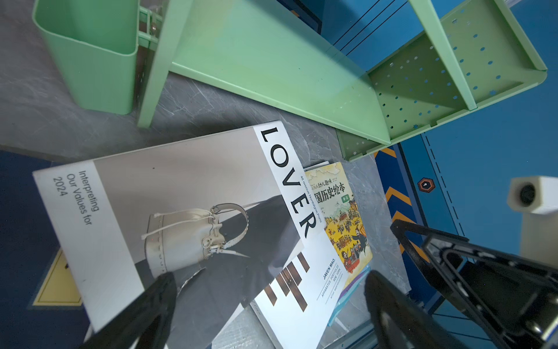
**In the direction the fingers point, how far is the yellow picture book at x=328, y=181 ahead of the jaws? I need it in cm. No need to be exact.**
Around 34 centimetres forward.

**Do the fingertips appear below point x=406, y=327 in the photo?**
No.

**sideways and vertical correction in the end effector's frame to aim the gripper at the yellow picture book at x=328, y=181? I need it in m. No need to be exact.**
Go 0.13 metres to the right and 0.14 metres down.

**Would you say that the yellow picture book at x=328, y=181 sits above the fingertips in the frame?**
Yes.

